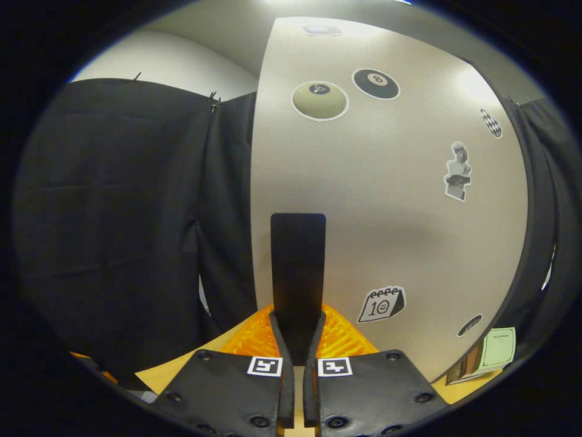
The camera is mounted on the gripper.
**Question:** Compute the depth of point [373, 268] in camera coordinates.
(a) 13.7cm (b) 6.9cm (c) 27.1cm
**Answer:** a

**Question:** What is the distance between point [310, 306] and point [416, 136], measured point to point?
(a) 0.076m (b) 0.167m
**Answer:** b

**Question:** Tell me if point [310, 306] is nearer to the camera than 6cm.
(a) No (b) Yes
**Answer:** a

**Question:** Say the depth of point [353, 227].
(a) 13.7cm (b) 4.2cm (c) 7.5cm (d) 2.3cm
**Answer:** a

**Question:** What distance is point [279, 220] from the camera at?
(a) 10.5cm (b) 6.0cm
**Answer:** a

